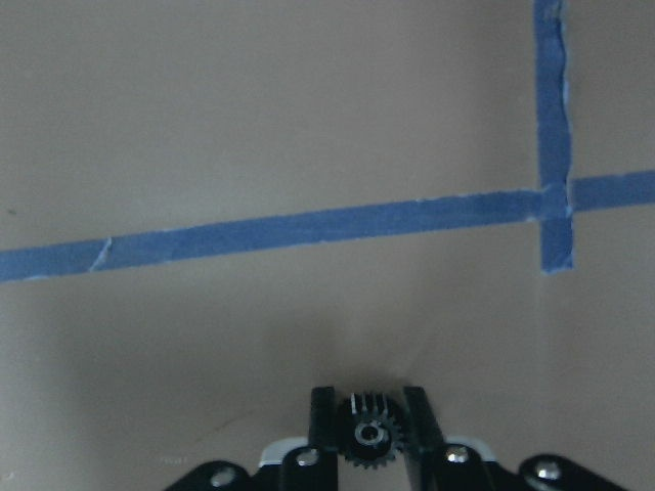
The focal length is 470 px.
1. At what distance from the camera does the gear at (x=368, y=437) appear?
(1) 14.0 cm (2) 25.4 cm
(1)
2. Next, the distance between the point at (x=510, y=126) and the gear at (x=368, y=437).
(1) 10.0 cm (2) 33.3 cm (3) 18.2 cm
(1)
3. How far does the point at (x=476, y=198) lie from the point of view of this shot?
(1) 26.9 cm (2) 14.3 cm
(2)
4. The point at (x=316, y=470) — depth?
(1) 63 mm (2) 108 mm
(2)
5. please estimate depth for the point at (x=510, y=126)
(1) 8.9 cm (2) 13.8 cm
(2)
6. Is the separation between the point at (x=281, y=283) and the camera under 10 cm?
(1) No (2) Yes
(1)
